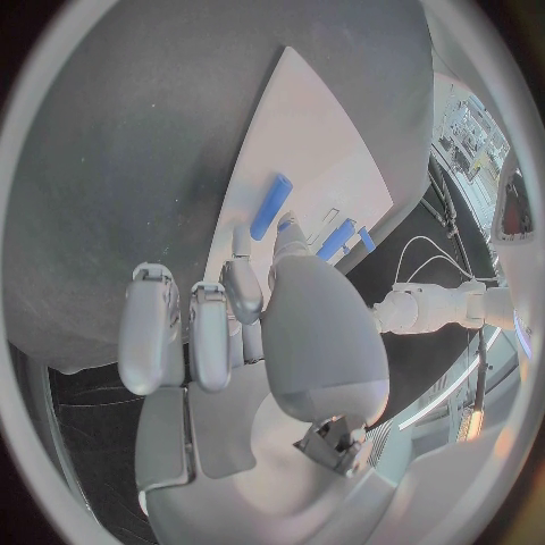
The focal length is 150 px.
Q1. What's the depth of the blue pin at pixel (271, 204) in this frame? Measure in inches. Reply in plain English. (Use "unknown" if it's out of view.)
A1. Measured from the camera, the blue pin at pixel (271, 204) is 4.8in away.

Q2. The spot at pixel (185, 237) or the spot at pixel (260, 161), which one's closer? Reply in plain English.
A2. In this photo, of the spot at pixel (260, 161) and the spot at pixel (185, 237), the one closer to the camera is the spot at pixel (260, 161).

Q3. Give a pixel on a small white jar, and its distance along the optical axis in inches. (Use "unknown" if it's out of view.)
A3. unknown

